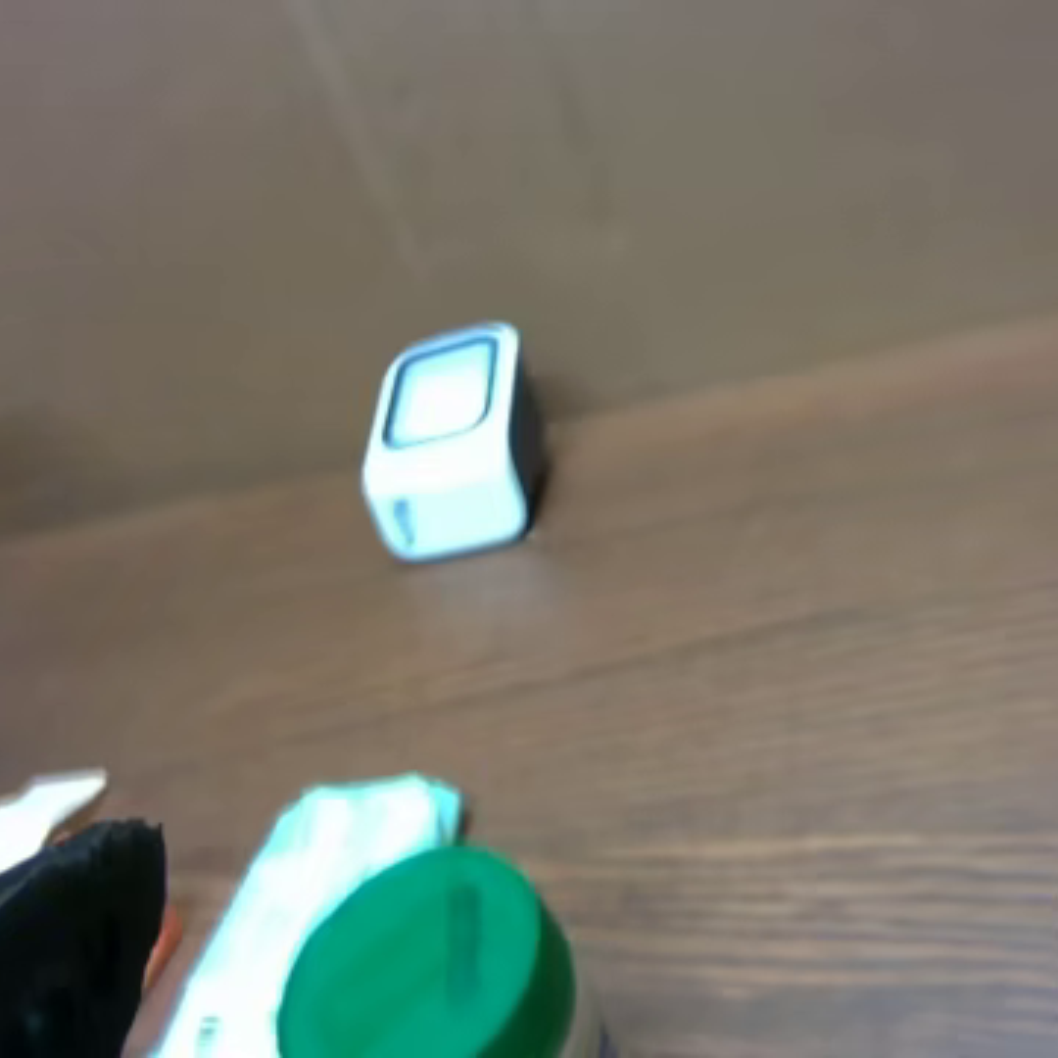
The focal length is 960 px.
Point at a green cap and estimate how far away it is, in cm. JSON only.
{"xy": [430, 974], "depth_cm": 21.5}
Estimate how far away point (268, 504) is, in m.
0.72
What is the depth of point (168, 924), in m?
0.37
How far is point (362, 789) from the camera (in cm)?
36.9
